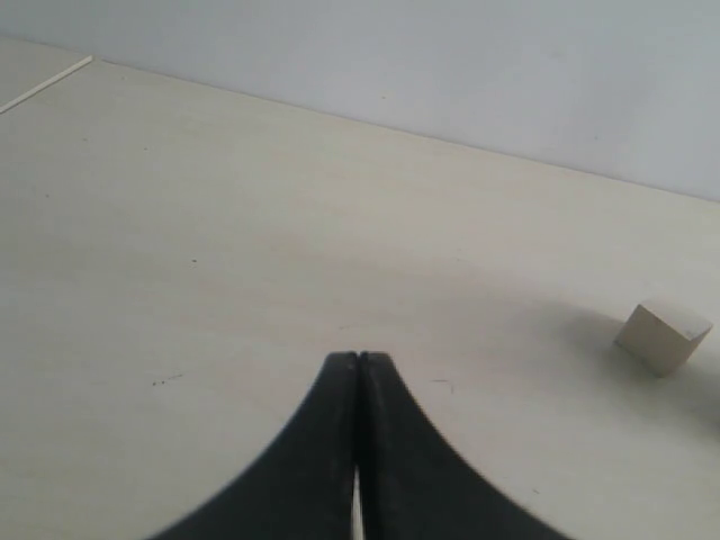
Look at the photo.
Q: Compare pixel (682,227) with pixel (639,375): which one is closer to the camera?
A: pixel (639,375)
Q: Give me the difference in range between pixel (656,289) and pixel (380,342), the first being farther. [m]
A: 0.111
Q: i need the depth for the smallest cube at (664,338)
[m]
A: 0.394
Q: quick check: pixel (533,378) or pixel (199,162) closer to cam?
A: pixel (533,378)
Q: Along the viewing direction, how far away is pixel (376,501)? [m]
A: 0.073
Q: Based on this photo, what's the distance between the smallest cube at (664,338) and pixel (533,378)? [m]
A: 0.101
